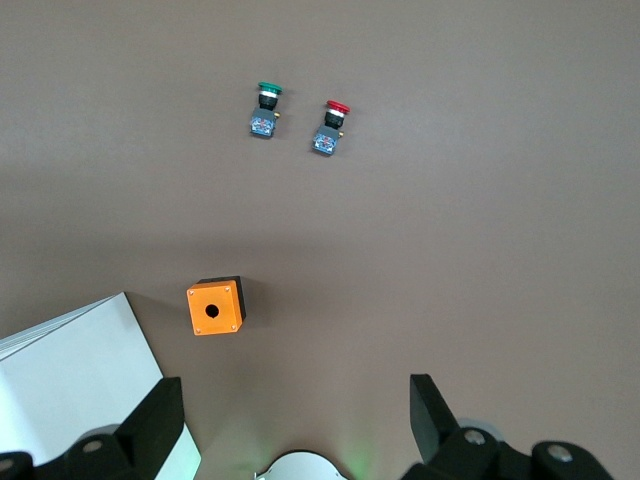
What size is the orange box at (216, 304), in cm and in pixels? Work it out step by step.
True size: about 9.2 cm
Edges: (213, 278), (220, 333)
Apparent size = sqrt((220 - 213)^2 + (333 - 278)^2) = 55 px
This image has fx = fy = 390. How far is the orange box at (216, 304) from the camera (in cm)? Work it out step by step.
Distance = focal length * true size / apparent size = 390 * 9.2 / 55 = 65.2 cm
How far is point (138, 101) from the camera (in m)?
0.63
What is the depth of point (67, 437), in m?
0.46
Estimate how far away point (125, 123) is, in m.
0.64
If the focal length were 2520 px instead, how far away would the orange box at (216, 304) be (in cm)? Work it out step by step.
Distance = focal length * true size / apparent size = 2520 * 9.2 / 55 = 421.5 cm
